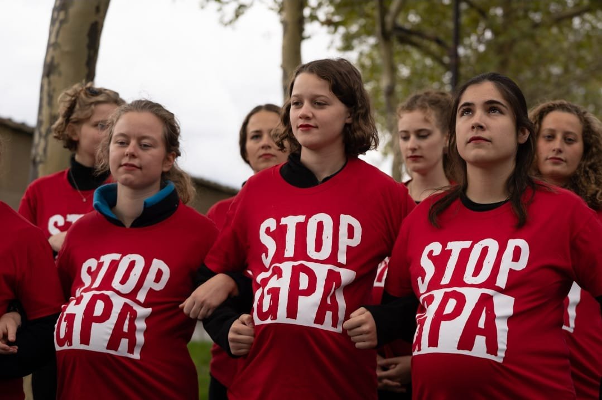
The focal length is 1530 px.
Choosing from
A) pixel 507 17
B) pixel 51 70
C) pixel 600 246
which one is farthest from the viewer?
pixel 507 17

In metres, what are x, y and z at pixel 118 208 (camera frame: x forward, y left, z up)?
(7.72, 0.93, -0.04)

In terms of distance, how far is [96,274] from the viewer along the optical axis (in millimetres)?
7187

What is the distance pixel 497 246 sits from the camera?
5934 mm

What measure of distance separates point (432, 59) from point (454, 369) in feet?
118

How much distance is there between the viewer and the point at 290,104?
293 inches

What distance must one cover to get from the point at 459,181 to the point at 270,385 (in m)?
1.25

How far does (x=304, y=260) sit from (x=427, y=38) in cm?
2542

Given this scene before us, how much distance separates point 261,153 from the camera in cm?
983

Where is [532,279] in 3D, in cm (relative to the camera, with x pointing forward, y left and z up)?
(578, -88, -30)

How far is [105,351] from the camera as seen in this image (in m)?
6.92

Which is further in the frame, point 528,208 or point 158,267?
point 158,267

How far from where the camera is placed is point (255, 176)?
7.22 metres

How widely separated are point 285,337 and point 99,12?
5.78m

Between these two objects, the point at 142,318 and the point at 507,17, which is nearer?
the point at 142,318

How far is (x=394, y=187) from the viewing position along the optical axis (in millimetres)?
6883

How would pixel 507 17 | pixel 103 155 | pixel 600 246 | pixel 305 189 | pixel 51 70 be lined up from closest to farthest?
pixel 600 246, pixel 305 189, pixel 103 155, pixel 51 70, pixel 507 17

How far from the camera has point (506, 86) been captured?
6.48 m

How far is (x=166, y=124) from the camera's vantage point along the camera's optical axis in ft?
25.9

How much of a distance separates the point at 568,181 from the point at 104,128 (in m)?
2.85

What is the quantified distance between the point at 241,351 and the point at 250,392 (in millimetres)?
176

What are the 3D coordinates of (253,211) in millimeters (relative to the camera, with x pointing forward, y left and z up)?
(6926, 218, -53)
